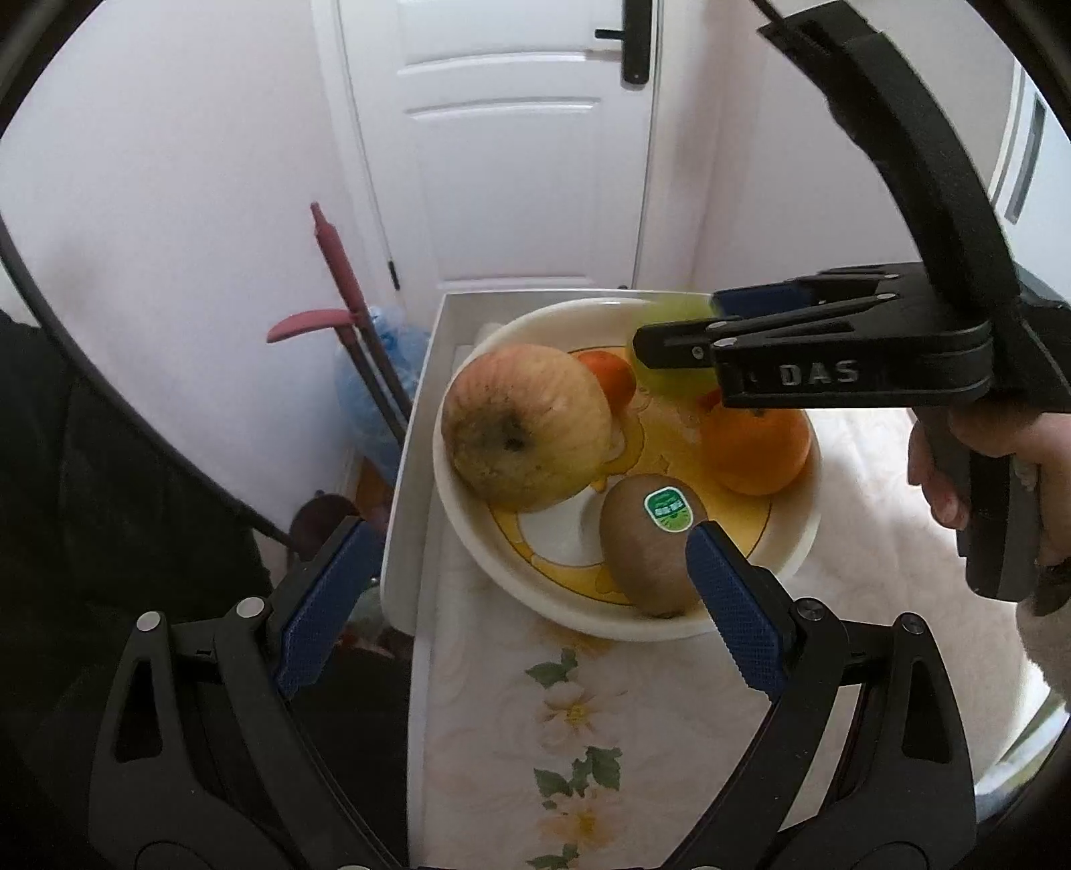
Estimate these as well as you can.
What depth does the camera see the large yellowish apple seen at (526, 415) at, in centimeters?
14.9 cm
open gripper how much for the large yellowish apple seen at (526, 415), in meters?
0.066 m
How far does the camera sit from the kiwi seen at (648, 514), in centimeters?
15.1 cm
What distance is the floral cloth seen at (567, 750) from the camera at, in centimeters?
12.7 cm
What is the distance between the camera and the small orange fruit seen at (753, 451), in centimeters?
16.6 cm
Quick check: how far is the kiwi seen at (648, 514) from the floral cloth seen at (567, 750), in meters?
0.108 m
